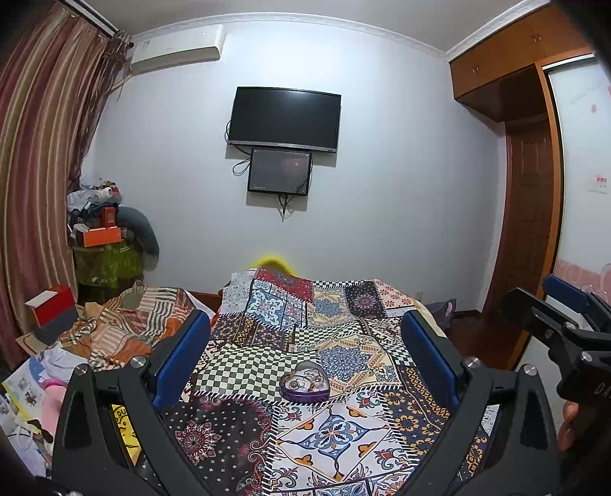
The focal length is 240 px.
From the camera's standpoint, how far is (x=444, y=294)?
6.103ft

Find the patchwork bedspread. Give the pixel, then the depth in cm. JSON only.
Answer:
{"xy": [343, 432], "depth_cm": 28.3}

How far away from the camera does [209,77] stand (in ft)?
4.365

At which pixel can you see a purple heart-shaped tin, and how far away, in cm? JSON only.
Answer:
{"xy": [303, 386], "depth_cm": 41.3}

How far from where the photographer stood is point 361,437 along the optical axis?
26.5 centimetres

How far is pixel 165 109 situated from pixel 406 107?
1.878m

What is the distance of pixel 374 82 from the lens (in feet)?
4.691

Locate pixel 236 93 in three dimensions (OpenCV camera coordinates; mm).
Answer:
(-473, -1067, 1322)

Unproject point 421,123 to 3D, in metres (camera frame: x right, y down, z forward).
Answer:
(0.927, -0.991, 1.521)

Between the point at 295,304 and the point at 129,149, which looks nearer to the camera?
the point at 295,304

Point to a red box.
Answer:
(52, 310)

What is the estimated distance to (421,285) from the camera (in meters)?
1.814

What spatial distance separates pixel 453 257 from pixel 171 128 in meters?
2.528

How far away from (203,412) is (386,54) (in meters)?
2.332

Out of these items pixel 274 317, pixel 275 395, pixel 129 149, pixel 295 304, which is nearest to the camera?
pixel 275 395

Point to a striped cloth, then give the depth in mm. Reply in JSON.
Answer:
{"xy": [124, 328], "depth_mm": 704}

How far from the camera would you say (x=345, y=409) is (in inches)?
13.30

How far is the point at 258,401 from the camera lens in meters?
0.371

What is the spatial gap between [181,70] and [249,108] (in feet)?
2.576

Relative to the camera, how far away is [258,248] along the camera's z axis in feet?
5.373

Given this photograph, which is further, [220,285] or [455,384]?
[220,285]

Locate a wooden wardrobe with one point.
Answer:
[531,213]

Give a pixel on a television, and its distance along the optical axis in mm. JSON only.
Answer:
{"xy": [284, 117], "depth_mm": 1396}
